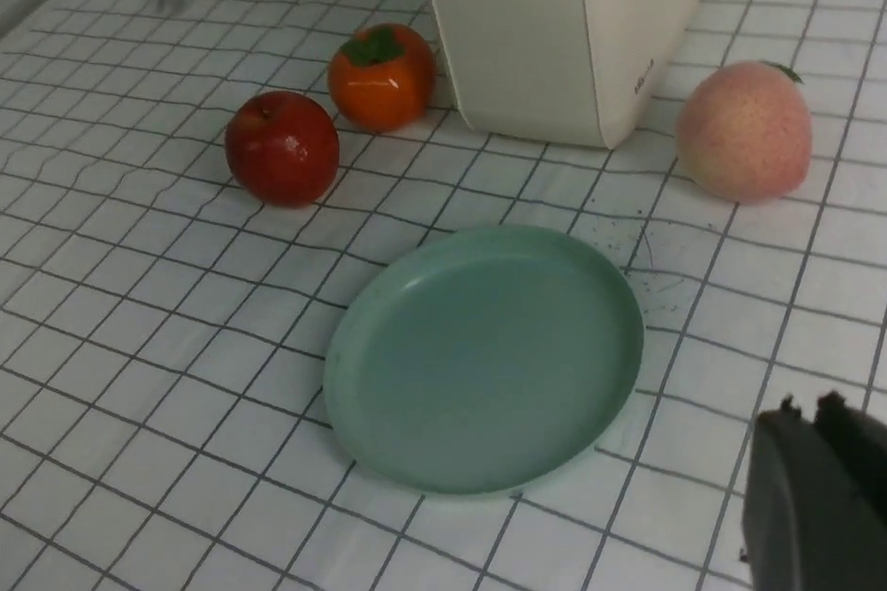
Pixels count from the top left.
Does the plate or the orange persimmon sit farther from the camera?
orange persimmon
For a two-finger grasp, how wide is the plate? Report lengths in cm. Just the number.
18.7
